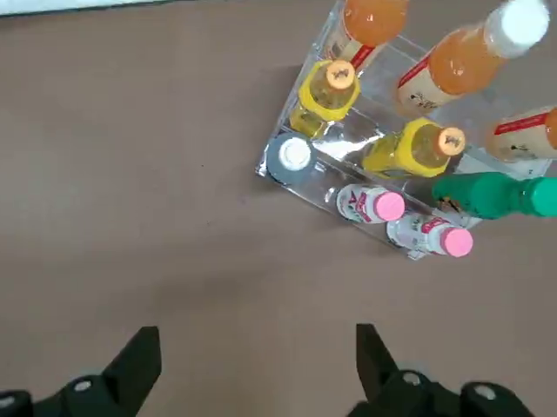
<question>camera to the spot at pixel column 199, row 274 distance pls
In centimeters, please. Round it.</question>
<answer>64 centimetres.</answer>
<question>The spot at pixel column 476, row 39 — depth? In centimeters, please. Round it.</question>
<answer>It's 28 centimetres away.</answer>
<question>Can you tell how far the spot at pixel column 161, row 170 is from the camera? In centimeters, please. Round it.</question>
<answer>Approximately 63 centimetres.</answer>
<question>The spot at pixel column 369, row 144 to the spot at pixel column 199, row 274, how far? In centimeters, please. Round it.</question>
<answer>39 centimetres</answer>
<question>What's the distance between the spot at pixel column 161, row 170 and the spot at pixel column 154, row 36? In centimeters, please. Round it.</question>
<answer>It comes to 25 centimetres.</answer>
<question>How far is the spot at pixel column 37, row 378 from where the picture was taken? In centimeters, please. Round it.</question>
<answer>About 64 centimetres.</answer>
<question>What is the true 3D distance from the spot at pixel column 272, row 87 to the spot at pixel column 476, row 39? In centimeters, please. Round it.</question>
<answer>That's roughly 40 centimetres.</answer>
<question>What is the depth value of the spot at pixel column 154, row 36? In centimeters, please. Round it.</question>
<answer>I'd say 61 centimetres.</answer>
